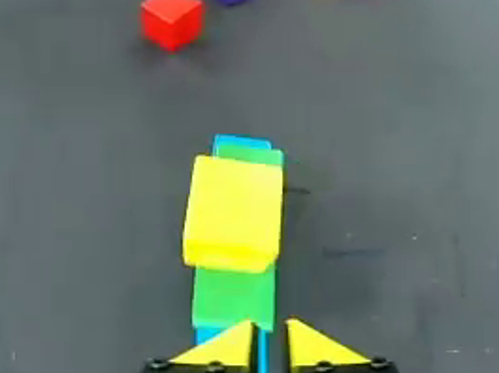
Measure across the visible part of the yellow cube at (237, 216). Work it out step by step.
True size: about 2.9 cm
Edges: (186, 209), (280, 222)
Size in pixels = sqrt((280 - 186)^2 + (222 - 209)^2) = 95 px
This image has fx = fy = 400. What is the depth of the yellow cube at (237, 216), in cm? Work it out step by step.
Distance from the camera = focal length * true size / size in pixels = 400 * 2.9 / 95 = 12.2 cm
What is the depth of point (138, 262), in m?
0.19
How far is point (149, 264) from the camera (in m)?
0.20
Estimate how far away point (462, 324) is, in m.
0.22
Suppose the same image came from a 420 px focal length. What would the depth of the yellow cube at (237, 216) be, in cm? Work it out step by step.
Distance from the camera = focal length * true size / size in pixels = 420 * 2.9 / 95 = 12.8 cm
